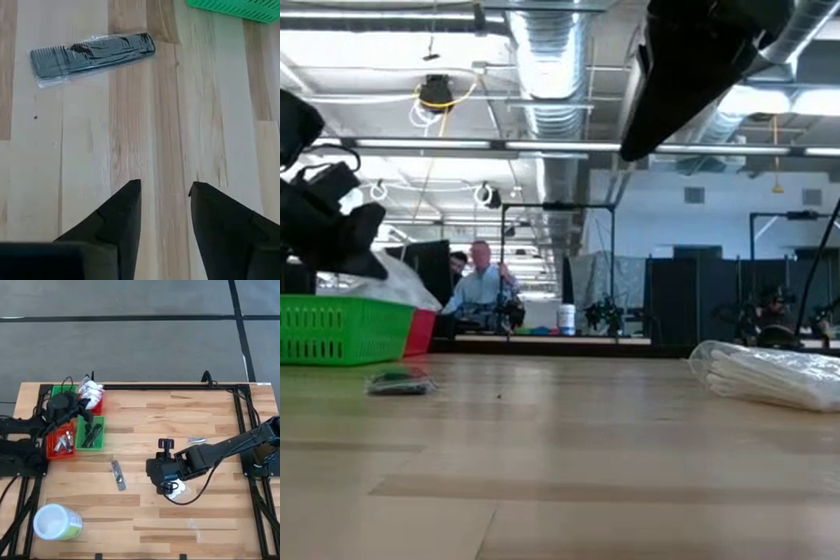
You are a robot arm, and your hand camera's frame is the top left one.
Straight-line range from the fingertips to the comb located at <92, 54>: 195 mm.
